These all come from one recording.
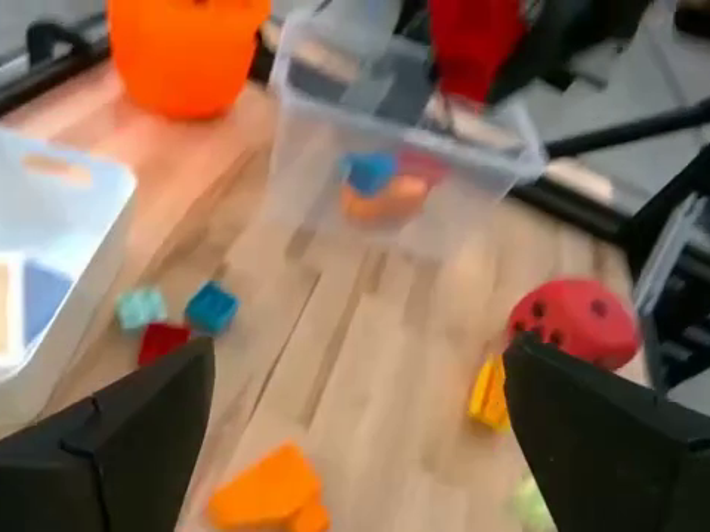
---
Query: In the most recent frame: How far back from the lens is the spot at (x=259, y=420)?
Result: 34.9 centimetres
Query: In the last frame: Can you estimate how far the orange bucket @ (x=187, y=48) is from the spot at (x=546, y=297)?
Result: 42.8 centimetres
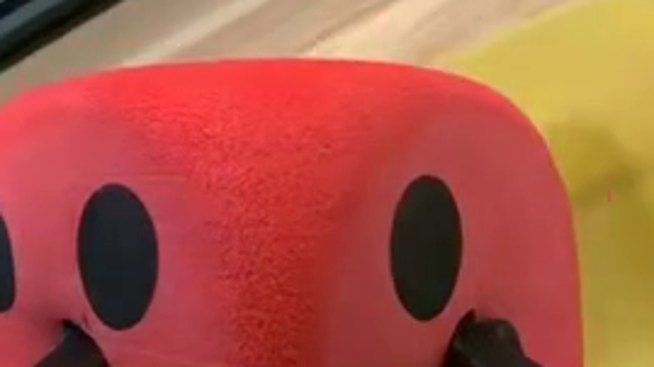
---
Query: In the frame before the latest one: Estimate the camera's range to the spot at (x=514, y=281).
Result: 56.4 centimetres
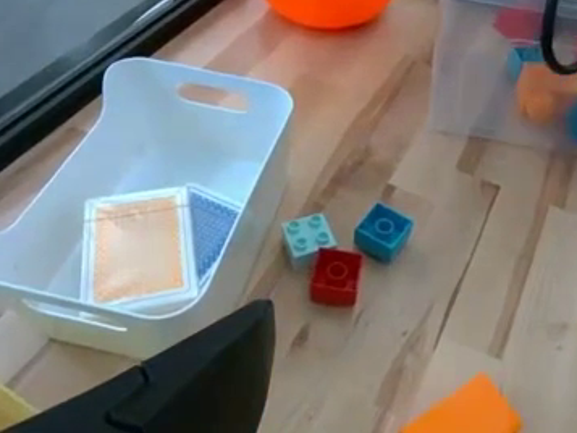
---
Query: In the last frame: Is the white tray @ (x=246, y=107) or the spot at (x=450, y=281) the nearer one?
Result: the spot at (x=450, y=281)
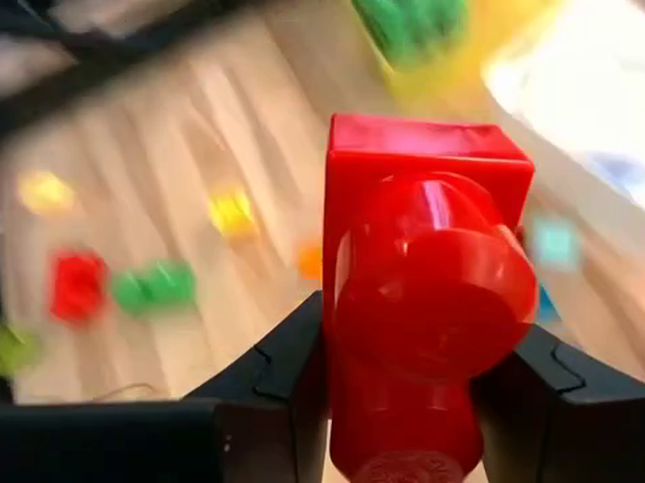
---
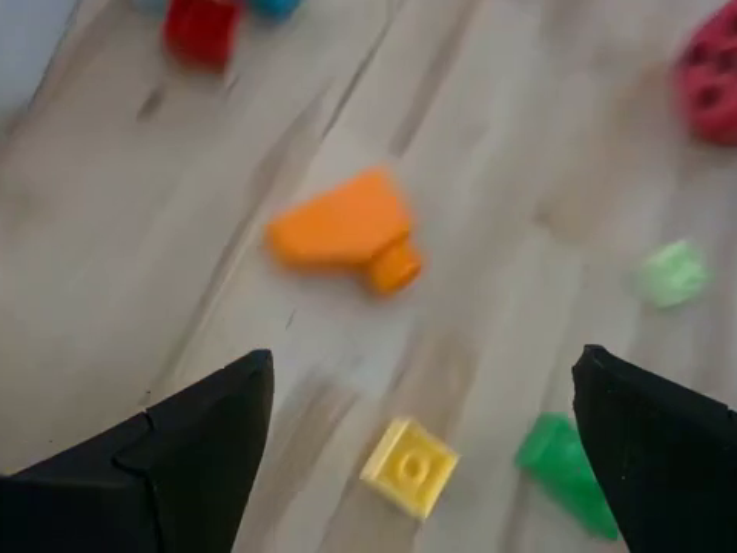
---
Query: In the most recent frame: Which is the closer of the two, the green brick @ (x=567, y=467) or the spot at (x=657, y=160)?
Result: the green brick @ (x=567, y=467)
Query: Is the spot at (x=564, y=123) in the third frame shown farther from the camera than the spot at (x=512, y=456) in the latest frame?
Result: yes
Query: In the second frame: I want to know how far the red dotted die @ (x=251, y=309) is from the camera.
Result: 7.9 centimetres
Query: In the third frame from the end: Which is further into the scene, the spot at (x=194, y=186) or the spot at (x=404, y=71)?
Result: the spot at (x=404, y=71)
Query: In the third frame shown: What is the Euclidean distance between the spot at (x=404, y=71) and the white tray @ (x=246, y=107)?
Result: 18.6 centimetres
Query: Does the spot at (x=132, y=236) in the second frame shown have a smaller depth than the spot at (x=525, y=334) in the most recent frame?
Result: yes
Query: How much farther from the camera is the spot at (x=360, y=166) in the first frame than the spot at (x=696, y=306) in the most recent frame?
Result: 10.6 centimetres
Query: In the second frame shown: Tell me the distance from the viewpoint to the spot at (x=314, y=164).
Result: 8.3 centimetres
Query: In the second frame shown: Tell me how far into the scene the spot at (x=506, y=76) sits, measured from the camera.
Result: 23.7 centimetres
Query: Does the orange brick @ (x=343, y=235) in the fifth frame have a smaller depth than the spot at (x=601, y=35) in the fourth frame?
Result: yes
